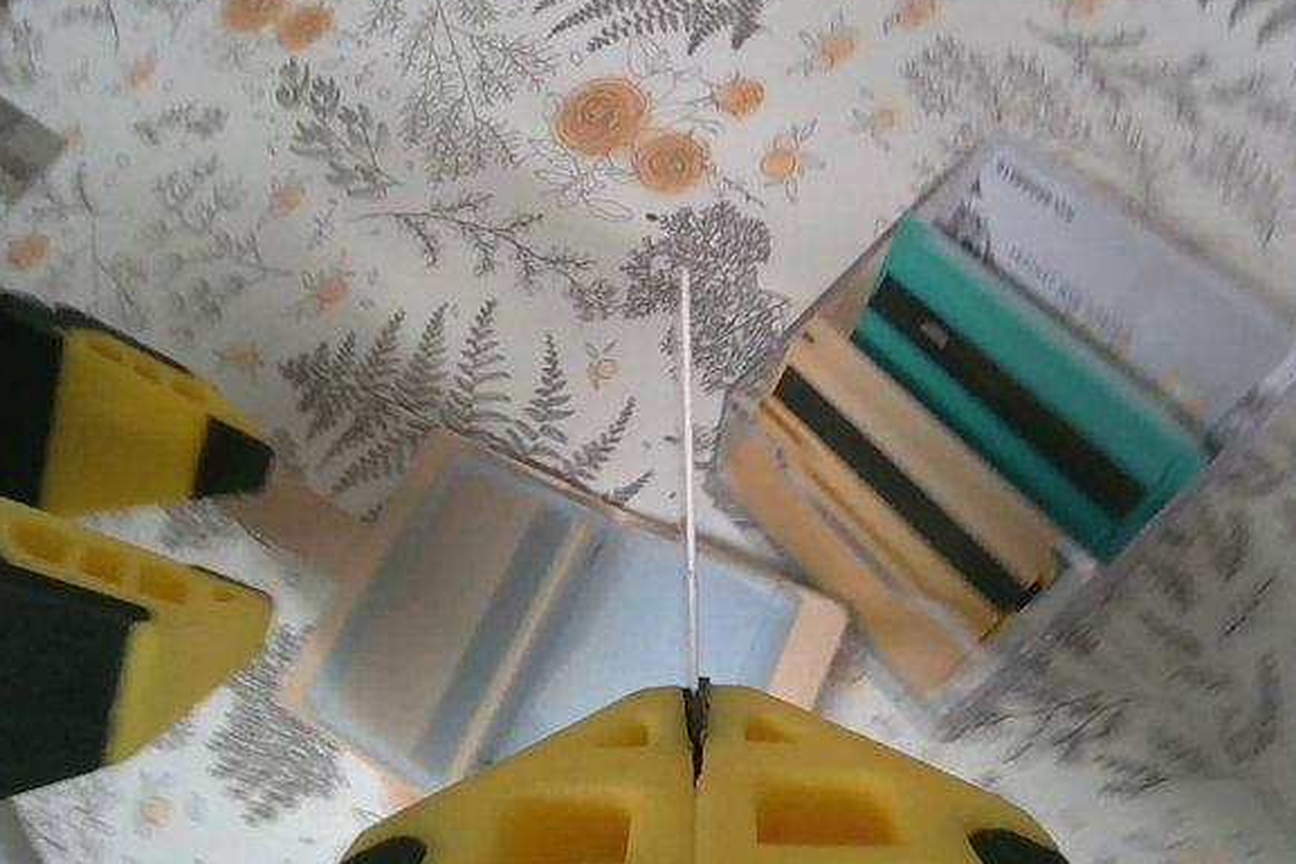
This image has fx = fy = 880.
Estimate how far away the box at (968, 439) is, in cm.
23.1
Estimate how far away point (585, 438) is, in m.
0.301
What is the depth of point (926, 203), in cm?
24.3
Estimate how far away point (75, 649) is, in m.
0.161
